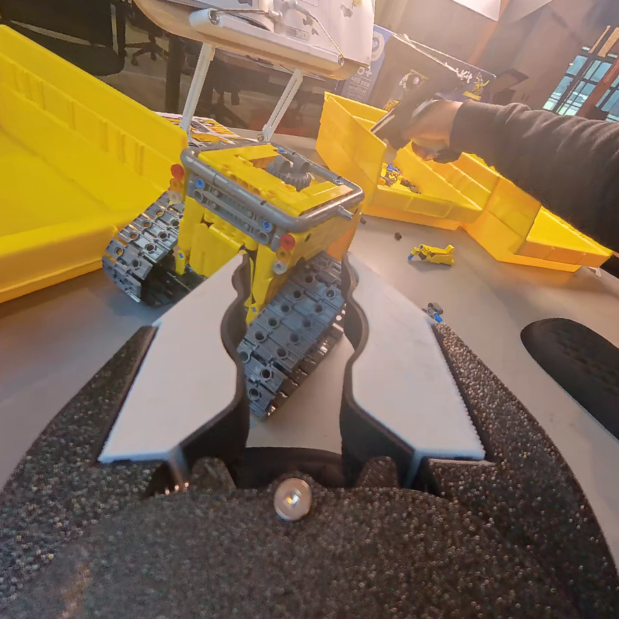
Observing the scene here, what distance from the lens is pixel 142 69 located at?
9.904 ft

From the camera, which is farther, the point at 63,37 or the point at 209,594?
the point at 63,37

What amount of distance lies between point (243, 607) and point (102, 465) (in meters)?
0.036

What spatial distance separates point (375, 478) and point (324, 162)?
0.640 metres

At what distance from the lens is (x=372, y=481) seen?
0.198ft

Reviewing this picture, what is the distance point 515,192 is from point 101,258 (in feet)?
1.752

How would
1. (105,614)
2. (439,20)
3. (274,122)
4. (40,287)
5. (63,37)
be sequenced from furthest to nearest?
1. (63,37)
2. (439,20)
3. (274,122)
4. (40,287)
5. (105,614)

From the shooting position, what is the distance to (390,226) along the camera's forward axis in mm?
491

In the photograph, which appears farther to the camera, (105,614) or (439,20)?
(439,20)

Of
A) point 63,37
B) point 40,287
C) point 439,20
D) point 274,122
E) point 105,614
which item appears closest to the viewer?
point 105,614

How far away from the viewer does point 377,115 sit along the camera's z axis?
0.643 meters

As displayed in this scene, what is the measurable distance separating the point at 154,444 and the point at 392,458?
0.154ft

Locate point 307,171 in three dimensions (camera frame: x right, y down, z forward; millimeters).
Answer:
(-2, -91, 209)

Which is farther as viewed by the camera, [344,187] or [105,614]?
[344,187]

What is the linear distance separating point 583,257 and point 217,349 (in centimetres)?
64.8

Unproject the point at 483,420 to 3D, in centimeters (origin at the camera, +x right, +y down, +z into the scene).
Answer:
(3.6, 2.3, 7.1)

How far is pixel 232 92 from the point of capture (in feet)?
7.649

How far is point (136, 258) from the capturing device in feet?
0.686

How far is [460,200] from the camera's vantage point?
1.818ft

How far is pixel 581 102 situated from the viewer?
4770 mm

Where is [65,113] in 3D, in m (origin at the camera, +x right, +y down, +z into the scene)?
(-0.222, -0.180, 0.283)

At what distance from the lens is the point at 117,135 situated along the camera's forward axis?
0.262m

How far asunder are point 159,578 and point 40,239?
20.8 centimetres
